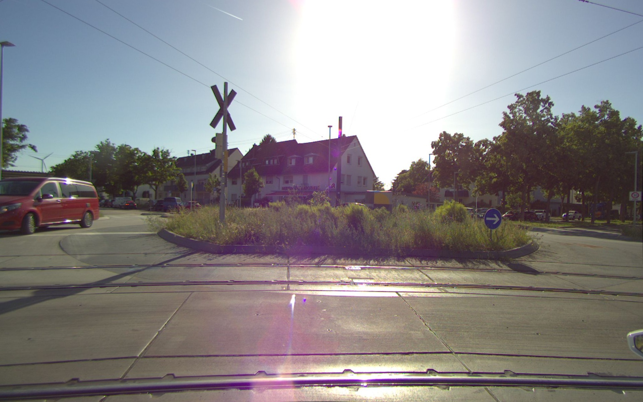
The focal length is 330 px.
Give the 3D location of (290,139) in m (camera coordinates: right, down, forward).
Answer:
(-5.73, -10.60, 56.66)

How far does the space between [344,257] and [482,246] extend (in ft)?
13.7

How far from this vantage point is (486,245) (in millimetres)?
9277

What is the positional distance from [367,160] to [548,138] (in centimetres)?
2288

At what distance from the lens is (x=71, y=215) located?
1299 cm

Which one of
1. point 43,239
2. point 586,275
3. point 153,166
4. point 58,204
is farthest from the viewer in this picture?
point 153,166

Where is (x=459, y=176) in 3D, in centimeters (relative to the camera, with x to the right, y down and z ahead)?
(1831, -357, 4444)

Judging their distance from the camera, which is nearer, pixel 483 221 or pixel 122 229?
pixel 483 221

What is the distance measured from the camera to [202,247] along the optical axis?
28.4 ft

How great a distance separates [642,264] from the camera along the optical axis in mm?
8047

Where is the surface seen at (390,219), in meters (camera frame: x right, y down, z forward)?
(2.14, 0.51, 10.61)

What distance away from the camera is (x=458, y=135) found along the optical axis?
142ft

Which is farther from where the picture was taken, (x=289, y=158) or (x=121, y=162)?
(x=121, y=162)

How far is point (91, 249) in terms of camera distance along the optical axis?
783 centimetres

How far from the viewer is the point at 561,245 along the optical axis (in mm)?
10584

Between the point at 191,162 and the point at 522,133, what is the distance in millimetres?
61433

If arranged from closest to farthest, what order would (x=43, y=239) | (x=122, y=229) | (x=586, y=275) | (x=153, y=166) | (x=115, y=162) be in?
(x=586, y=275)
(x=43, y=239)
(x=122, y=229)
(x=153, y=166)
(x=115, y=162)

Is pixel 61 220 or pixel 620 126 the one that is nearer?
pixel 61 220

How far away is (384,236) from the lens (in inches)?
354

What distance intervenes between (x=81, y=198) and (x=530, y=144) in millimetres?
37002

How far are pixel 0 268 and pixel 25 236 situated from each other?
4524 mm

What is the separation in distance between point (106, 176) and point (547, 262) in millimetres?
77527

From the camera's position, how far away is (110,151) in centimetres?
7241
